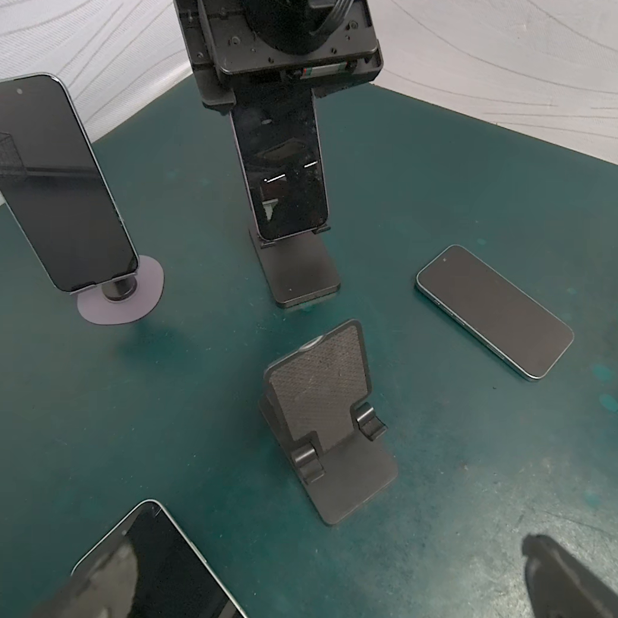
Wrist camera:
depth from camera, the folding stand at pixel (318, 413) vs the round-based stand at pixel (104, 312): closer
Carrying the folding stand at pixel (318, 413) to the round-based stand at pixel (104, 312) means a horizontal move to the left in the frame.
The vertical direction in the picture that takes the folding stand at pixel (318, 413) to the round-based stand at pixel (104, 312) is up.
